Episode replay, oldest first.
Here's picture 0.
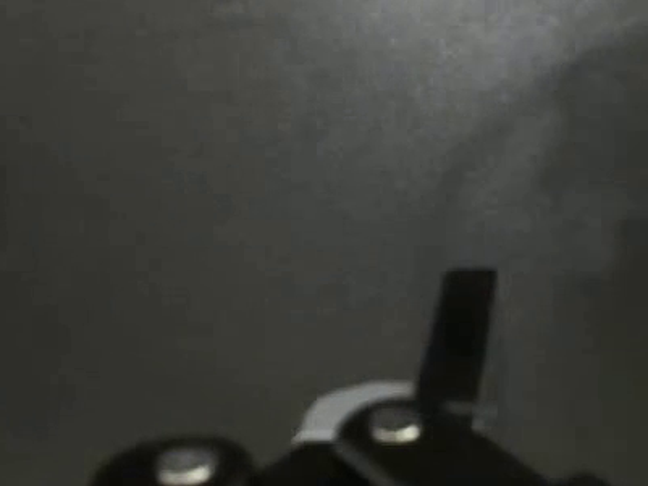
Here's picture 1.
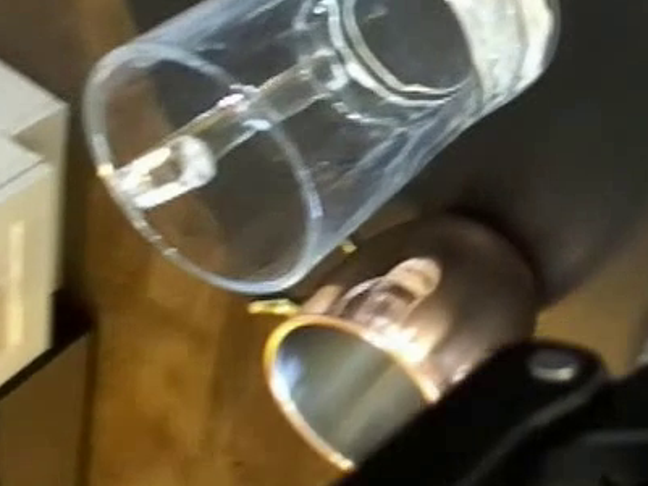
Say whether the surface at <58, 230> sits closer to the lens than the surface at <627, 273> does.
no

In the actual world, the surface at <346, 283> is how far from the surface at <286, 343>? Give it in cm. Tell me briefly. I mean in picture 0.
My estimate is 2.2 cm.

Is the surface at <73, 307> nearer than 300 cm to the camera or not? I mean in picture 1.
yes

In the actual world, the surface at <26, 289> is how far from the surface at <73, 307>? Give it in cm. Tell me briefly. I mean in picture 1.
It's about 20.9 cm.

